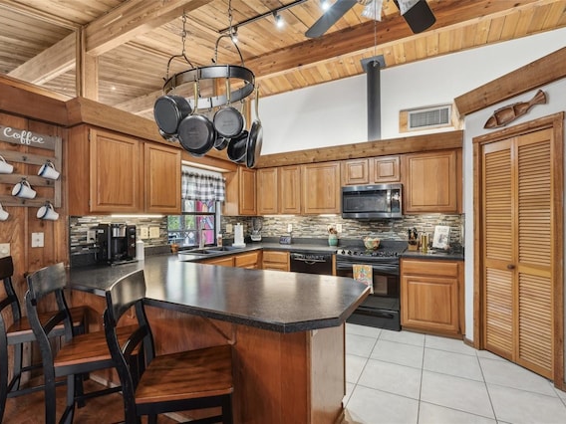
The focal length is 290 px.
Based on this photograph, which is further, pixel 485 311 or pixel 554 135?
pixel 485 311

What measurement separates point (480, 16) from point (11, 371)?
515 cm

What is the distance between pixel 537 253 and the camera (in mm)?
2412

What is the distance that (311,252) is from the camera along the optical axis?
4049mm

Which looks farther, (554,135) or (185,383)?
(554,135)

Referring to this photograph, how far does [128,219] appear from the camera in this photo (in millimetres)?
3358

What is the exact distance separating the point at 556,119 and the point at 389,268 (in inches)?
81.9

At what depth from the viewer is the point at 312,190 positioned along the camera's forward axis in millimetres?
4469

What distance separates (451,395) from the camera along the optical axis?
2179 mm

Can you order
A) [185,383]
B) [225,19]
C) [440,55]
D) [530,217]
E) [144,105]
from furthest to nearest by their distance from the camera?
[144,105] → [440,55] → [225,19] → [530,217] → [185,383]

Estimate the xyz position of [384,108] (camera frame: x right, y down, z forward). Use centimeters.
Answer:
(149, -152, 426)

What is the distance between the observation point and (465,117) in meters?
3.17

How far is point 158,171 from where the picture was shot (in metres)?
3.29

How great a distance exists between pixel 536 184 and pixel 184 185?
3.85m

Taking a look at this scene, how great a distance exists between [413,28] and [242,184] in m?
3.14

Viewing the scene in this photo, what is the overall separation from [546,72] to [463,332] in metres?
2.60

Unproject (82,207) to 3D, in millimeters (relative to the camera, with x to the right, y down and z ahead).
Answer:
(-1758, -39, 2659)

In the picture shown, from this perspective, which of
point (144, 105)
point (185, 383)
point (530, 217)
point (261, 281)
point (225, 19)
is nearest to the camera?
point (185, 383)

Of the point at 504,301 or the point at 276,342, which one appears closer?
the point at 276,342

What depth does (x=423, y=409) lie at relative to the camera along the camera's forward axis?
2035mm

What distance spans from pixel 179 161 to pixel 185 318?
7.26 feet

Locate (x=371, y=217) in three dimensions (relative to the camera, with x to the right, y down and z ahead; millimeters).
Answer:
(1203, 75, 3937)

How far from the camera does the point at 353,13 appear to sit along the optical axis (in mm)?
3081
